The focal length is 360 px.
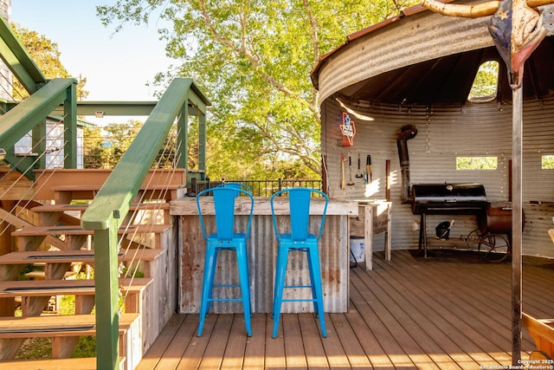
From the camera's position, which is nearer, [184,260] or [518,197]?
[518,197]

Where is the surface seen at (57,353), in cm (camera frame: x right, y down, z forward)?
(-146, 112, 241)

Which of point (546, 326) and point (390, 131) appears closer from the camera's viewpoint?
point (546, 326)

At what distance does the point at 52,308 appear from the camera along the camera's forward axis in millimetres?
5641

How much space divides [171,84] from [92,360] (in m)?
2.65

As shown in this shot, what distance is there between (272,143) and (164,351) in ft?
38.6

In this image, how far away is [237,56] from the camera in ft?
40.0

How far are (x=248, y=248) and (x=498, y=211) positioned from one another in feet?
15.4

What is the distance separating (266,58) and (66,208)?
911 centimetres

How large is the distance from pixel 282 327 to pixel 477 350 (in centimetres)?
160

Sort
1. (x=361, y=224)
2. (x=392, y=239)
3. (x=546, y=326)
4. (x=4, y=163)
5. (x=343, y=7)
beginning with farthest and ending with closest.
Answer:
(x=343, y=7) > (x=392, y=239) > (x=361, y=224) > (x=4, y=163) > (x=546, y=326)

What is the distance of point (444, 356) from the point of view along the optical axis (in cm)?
274

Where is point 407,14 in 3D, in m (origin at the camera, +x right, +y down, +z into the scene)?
(1.14, -1.50, 3.17)

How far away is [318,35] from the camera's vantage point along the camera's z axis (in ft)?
36.2

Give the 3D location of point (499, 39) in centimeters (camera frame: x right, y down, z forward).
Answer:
(125, -81, 202)

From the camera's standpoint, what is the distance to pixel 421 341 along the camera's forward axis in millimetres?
3000

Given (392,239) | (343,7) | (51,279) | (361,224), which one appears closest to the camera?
(51,279)

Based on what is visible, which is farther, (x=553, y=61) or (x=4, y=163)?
(x=553, y=61)

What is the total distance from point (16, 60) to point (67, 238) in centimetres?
193

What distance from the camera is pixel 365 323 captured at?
3.41 m

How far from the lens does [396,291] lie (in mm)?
4473

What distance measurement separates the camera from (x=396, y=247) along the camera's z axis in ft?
23.9

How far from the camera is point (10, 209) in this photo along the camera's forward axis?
399 cm
